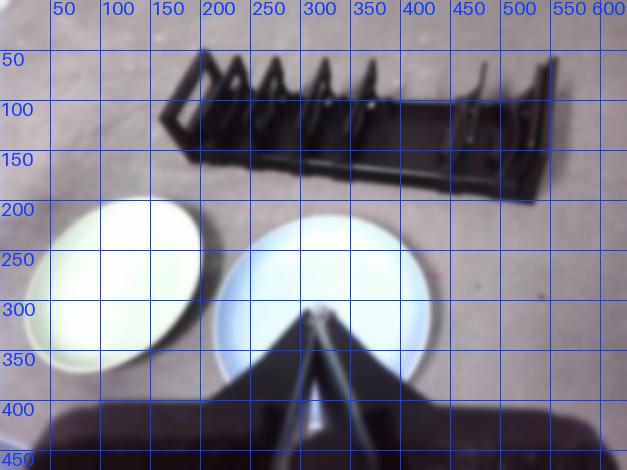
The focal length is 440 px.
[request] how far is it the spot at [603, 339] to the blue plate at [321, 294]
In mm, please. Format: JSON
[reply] {"estimate_mm": 243}
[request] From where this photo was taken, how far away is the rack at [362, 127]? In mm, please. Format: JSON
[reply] {"estimate_mm": 523}
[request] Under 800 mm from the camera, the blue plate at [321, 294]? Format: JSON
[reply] {"estimate": true}
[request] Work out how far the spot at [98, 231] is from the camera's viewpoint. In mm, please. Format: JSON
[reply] {"estimate_mm": 519}
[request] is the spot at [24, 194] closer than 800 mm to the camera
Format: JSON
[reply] {"estimate": true}
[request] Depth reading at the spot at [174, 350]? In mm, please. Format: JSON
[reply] {"estimate_mm": 438}
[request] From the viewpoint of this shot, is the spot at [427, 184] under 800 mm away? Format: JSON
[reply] {"estimate": true}
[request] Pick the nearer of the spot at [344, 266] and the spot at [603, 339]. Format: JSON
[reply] {"estimate": "spot at [603, 339]"}
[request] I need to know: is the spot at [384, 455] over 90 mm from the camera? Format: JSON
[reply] {"estimate": false}
